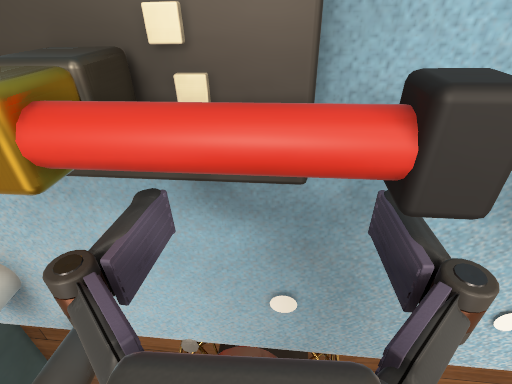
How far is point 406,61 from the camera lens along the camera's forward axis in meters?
0.157

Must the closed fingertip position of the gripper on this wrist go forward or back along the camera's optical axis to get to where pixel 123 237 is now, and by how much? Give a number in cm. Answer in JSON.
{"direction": "back", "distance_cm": 3.2}

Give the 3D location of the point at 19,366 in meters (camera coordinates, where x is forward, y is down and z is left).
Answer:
(1.889, 1.141, 1.546)

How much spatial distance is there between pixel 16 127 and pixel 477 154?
0.126 metres

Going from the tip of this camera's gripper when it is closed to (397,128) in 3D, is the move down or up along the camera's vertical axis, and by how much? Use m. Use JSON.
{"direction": "up", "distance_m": 0.024}

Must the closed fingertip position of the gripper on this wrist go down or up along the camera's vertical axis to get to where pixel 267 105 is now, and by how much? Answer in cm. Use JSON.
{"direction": "up", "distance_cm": 3.2}

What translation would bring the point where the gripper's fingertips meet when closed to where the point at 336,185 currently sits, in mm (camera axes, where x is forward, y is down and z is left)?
(67, -13, -51)

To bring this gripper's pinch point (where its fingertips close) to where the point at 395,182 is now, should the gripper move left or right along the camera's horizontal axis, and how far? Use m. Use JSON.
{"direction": "right", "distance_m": 0.037}

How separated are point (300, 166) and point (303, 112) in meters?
0.015

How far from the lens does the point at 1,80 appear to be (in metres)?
0.084

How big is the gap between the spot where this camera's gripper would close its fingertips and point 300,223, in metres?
0.095

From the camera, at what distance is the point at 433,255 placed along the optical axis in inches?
3.70

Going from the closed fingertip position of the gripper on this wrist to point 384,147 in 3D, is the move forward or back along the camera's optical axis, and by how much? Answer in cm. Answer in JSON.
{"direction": "back", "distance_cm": 6.1}

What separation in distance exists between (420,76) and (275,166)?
0.148 ft

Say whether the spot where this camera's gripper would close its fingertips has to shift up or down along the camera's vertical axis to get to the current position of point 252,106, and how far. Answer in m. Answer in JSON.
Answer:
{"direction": "up", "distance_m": 0.032}

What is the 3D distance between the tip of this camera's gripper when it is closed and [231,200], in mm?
87

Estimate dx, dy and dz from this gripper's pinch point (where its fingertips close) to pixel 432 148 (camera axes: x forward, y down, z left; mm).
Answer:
(-65, -19, -38)

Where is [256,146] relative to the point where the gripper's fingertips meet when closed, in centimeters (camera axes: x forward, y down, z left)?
(-5.8, -2.0, 0.5)

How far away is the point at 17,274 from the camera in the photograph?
0.299 m

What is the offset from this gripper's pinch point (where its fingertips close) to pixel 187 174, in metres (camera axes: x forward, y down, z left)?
(0.036, -0.018, 0.046)
